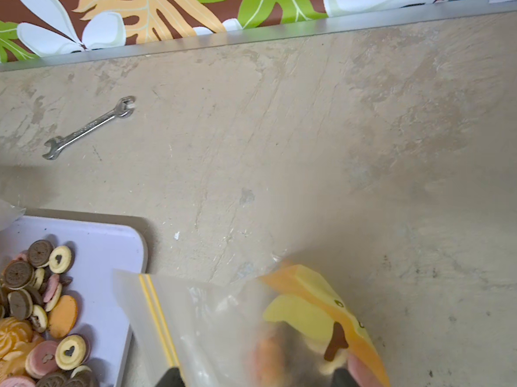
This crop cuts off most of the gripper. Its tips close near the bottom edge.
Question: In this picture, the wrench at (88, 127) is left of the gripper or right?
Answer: Left.

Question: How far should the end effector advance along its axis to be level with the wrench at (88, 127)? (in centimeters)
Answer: ~34.5 centimeters.

